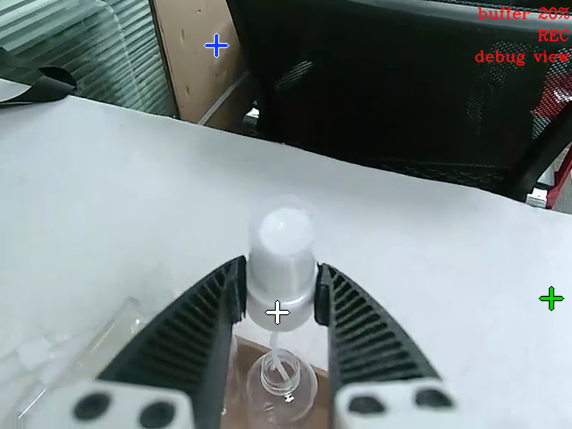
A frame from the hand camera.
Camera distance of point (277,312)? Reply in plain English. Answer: Depth: 13.7 cm.
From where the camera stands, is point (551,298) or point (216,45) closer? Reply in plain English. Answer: I'd say point (551,298).
